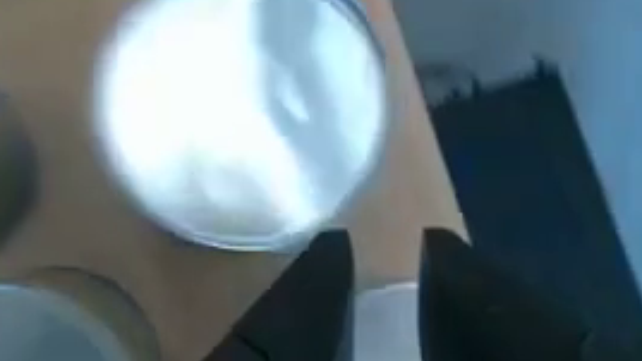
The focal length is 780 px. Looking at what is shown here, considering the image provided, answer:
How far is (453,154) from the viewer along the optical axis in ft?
2.70

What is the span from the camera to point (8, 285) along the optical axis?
16.8 centimetres

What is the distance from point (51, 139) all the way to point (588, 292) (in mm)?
686

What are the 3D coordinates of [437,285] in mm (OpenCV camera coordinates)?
(14, 13, 95)

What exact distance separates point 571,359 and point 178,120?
0.12 m

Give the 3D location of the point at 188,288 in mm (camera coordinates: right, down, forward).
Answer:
(-45, 36, 267)

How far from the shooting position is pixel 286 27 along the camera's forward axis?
182 mm

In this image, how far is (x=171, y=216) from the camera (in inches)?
6.87

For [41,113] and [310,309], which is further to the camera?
[41,113]

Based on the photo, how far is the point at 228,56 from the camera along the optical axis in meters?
0.18

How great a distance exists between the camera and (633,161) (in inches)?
53.32

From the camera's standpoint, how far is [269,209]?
0.582 feet

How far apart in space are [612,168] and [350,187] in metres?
1.27

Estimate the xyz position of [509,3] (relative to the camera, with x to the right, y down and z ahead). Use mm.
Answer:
(324, -307, 1341)

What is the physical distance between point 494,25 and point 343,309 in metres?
1.32

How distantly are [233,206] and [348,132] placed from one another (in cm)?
3.2

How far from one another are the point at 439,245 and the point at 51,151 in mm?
196

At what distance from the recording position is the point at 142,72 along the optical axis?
17.6 cm

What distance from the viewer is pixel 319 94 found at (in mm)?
182

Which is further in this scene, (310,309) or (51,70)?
(51,70)
